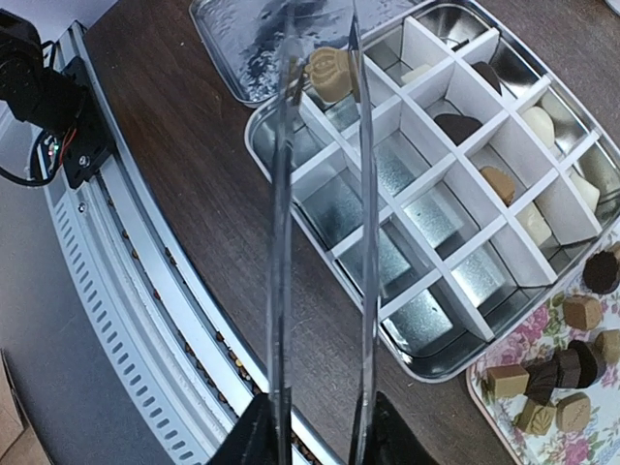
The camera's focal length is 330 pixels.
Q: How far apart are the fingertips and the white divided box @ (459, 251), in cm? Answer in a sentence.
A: The straight-line distance between the gripper tips and the white divided box @ (459, 251) is 10.5 centimetres.
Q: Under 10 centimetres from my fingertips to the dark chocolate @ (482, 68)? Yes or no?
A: no
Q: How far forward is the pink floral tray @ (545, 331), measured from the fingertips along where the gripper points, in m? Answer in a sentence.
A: Depth-wise, along the approach, the pink floral tray @ (545, 331) lies in front of the fingers by 0.071 metres.
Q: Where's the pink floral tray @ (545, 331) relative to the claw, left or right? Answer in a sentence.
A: The pink floral tray @ (545, 331) lies to the gripper's right.
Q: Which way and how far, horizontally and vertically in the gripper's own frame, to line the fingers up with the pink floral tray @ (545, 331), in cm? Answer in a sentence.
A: Aligning the claw with the pink floral tray @ (545, 331) in gripper coordinates takes 15.2 centimetres to the right and 4.5 centimetres down.
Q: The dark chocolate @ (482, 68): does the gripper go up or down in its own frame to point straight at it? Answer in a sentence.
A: To aim directly at the dark chocolate @ (482, 68), the end effector must shift, in its own frame, up.
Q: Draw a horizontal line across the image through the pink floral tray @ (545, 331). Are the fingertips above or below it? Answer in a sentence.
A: In the image, the fingertips are below the pink floral tray @ (545, 331).
